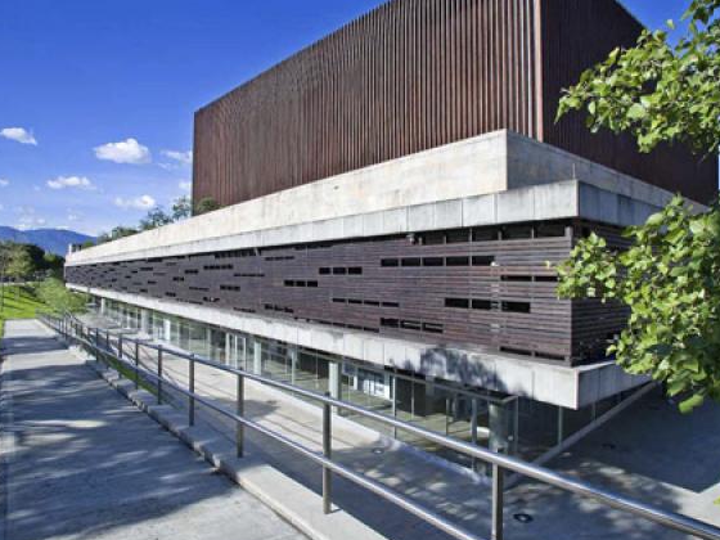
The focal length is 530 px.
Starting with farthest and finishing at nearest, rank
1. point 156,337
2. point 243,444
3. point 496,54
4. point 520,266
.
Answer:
1. point 156,337
2. point 496,54
3. point 520,266
4. point 243,444

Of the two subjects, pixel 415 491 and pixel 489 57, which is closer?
pixel 415 491

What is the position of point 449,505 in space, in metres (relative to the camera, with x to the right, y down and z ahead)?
(1.39, 3.69, 8.40)

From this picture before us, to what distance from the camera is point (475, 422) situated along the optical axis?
9.92 m

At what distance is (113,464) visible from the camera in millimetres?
4833

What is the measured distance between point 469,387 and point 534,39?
32.2 feet

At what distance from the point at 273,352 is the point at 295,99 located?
39.9 feet

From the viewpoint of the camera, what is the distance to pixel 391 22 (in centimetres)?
1789

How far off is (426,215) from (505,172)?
311cm

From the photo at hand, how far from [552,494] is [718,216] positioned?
332 inches

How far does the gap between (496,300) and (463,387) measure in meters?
2.75

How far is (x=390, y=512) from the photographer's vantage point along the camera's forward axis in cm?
811

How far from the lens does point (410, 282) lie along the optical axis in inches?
388

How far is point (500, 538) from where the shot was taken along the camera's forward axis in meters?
2.52

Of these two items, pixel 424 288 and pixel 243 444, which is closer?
pixel 243 444

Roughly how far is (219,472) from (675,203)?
154 inches

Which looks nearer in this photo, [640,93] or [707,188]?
[640,93]

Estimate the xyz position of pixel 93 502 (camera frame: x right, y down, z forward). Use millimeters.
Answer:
(-2048, 1777, 4019)

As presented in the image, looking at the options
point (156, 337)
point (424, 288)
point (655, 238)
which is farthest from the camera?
point (156, 337)

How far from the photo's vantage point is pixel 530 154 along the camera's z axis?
486 inches

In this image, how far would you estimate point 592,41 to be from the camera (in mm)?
17251

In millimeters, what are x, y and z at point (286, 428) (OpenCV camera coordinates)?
(-1710, 3644, 12161)

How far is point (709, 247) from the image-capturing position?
82.1 inches
